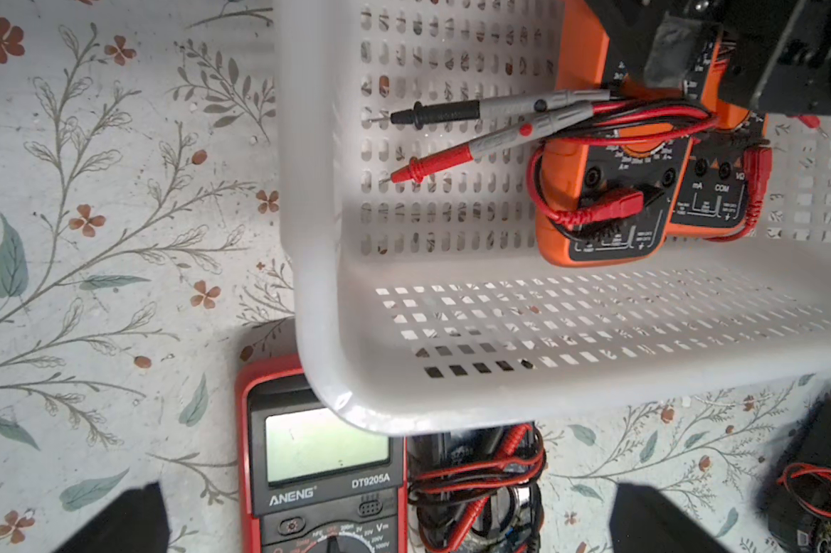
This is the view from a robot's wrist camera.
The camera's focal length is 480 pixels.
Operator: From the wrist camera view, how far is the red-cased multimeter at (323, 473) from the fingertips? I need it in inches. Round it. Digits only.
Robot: 6
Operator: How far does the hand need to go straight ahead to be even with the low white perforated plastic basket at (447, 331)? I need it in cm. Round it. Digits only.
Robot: 12
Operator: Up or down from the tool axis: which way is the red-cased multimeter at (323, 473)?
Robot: down
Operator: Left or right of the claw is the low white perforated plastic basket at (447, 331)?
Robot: right
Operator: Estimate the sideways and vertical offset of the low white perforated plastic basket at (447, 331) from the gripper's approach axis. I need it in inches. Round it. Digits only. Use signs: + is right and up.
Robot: (1, -2)
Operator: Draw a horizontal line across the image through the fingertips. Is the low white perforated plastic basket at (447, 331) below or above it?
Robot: above
